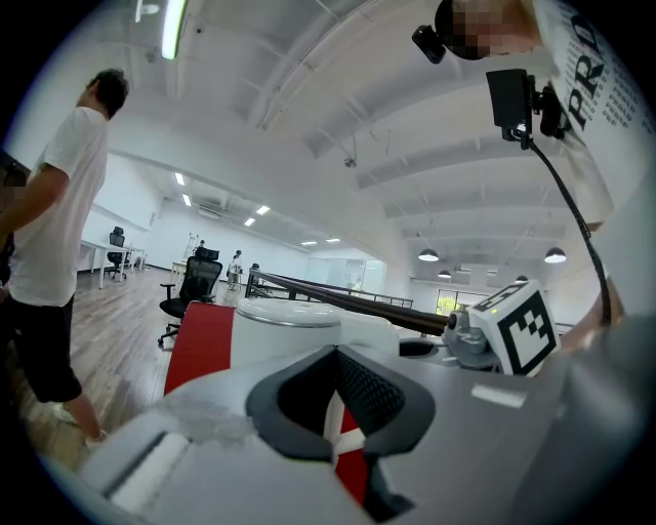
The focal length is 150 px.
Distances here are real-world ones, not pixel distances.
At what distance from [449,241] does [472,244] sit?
772 millimetres

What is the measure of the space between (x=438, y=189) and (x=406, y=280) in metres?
3.41

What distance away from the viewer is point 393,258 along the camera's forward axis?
481.5cm

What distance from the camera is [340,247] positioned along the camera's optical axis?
535.3cm

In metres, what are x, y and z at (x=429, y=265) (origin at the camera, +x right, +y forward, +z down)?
(3.569, 5.019, -0.056)

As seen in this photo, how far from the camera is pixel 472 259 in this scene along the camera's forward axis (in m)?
4.21

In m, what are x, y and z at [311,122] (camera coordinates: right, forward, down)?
(-0.311, 1.924, -2.292)

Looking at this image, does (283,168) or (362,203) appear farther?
(362,203)

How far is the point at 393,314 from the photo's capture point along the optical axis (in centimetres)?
56.2

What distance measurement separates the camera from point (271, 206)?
2.35 metres

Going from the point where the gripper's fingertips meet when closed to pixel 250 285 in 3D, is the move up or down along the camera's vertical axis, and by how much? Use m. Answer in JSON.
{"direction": "down", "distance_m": 0.221}

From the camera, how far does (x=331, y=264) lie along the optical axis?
5495mm

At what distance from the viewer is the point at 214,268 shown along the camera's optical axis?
1598 millimetres

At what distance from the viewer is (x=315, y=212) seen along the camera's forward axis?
2.83 m

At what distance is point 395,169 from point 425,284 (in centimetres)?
419.3

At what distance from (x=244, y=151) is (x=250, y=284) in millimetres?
2027

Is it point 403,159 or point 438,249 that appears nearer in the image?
point 403,159

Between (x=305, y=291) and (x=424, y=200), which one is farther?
(x=424, y=200)

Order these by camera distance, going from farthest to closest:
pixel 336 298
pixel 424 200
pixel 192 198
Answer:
pixel 192 198
pixel 424 200
pixel 336 298

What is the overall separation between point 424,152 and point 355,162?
1.44 m

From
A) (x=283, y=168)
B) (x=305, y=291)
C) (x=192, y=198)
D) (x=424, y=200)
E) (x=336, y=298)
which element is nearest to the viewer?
(x=336, y=298)

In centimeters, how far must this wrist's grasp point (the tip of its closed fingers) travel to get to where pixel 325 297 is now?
76.9

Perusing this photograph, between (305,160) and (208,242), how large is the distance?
432.1 cm

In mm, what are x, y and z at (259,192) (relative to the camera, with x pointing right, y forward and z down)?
(-1083, 2117, -1140)

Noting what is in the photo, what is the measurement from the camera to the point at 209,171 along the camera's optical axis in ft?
5.26

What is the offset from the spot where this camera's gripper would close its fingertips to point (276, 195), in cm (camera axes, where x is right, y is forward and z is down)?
(-88.8, 219.0, -120.9)

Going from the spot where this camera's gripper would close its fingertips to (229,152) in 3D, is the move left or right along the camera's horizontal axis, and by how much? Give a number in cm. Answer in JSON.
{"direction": "left", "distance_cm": 148.3}
